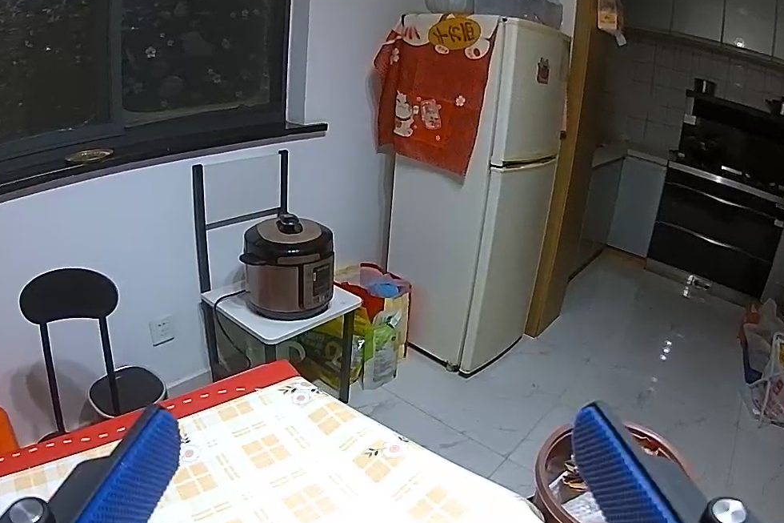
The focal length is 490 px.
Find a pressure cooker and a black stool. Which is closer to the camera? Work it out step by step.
Pressure cooker: pixel (286, 255), depth ≈ 134.7 cm
Black stool: pixel (55, 295), depth ≈ 91.0 cm
Depths: 91.0 < 134.7
Answer: black stool
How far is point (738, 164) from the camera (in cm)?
272.0
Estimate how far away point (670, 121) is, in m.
3.03
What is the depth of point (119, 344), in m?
1.41
